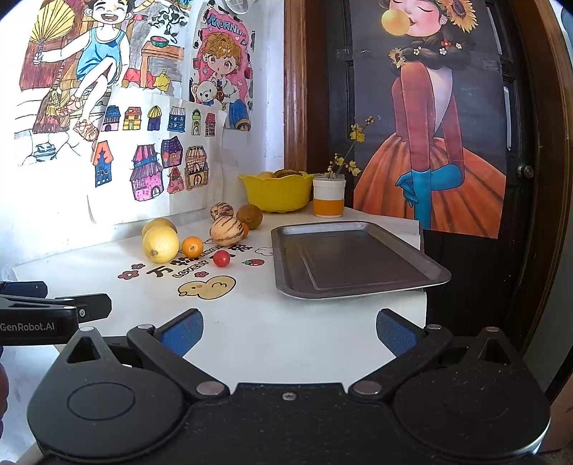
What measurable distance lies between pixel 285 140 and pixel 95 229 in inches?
24.00

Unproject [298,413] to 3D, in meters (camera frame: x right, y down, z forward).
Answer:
(0.002, 0.035, 0.048)

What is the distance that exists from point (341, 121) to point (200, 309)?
35.18 inches

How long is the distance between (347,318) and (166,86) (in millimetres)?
557

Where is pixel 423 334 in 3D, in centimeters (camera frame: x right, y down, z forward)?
(4.8, 3.1, 8.4)

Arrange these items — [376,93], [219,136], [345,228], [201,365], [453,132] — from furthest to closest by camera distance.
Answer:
[376,93] > [453,132] > [219,136] > [345,228] > [201,365]

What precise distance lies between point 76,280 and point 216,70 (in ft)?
1.94

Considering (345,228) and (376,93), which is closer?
(345,228)

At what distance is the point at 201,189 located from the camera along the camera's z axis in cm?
60.7

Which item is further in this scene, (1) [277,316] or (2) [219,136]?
(2) [219,136]

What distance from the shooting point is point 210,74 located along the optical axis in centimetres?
55.1

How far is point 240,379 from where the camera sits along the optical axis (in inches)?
6.57

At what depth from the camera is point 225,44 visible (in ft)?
1.84

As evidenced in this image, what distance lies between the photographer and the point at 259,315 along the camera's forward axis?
9.72 inches

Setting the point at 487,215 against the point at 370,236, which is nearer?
the point at 370,236

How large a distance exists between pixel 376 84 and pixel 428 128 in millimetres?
247

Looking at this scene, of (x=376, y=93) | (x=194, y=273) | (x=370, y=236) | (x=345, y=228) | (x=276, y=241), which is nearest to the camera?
(x=194, y=273)

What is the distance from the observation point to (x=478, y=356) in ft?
0.20

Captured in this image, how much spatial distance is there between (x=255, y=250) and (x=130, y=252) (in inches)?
8.36

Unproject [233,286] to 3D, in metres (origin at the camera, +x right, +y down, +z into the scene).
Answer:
(-0.065, 0.046, 0.304)

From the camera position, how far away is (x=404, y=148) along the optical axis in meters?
0.85

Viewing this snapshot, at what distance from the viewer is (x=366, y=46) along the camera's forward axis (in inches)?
30.47

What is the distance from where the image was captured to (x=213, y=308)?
0.839ft
